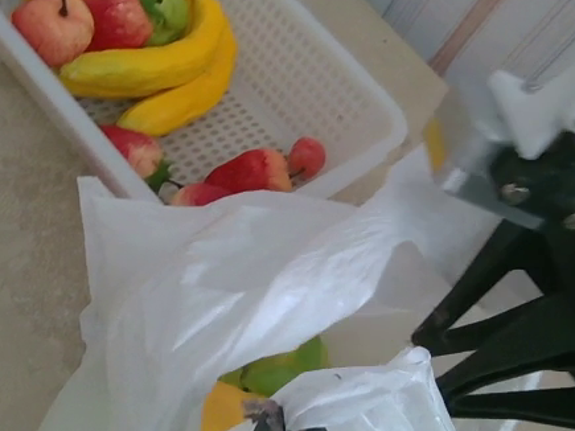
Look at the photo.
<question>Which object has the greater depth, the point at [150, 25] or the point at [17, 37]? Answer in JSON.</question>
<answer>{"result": "point at [150, 25]"}</answer>
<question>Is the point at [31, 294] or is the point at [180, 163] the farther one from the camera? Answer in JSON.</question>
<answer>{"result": "point at [180, 163]"}</answer>
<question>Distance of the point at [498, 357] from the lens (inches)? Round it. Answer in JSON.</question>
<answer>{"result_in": 7}</answer>
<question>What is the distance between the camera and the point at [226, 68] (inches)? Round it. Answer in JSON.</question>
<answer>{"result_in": 20}</answer>
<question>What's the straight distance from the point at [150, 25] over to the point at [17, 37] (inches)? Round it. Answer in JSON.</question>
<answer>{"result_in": 5}</answer>
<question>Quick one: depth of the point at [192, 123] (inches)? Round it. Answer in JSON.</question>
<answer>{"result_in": 20}</answer>
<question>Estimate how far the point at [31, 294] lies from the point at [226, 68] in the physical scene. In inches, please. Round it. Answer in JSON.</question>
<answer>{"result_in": 11}</answer>
